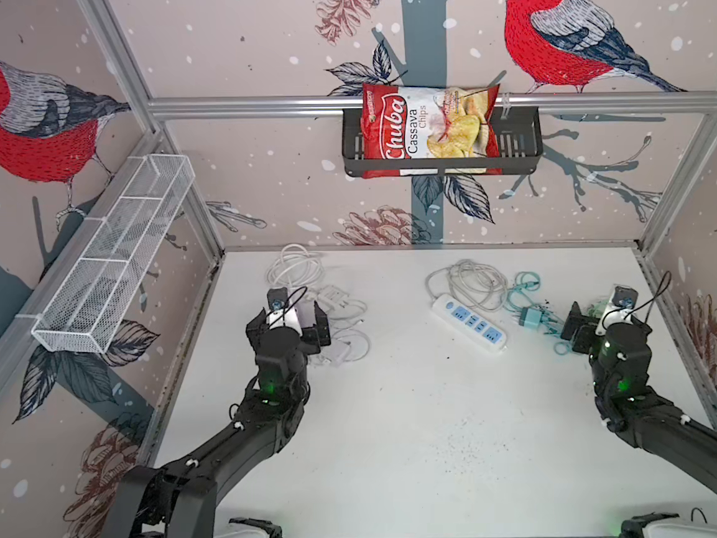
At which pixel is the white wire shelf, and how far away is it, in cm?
(89, 303), 72.3 cm
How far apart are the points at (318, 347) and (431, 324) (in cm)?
34.8
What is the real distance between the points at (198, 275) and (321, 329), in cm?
59.4
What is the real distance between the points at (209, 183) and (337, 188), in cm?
32.0
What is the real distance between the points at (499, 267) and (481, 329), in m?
0.257
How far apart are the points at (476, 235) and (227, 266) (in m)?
0.689
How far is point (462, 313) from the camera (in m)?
1.064
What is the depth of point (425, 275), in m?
1.175
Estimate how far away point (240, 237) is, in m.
1.266
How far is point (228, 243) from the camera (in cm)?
129.3
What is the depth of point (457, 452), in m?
0.883
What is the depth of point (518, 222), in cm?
125.2
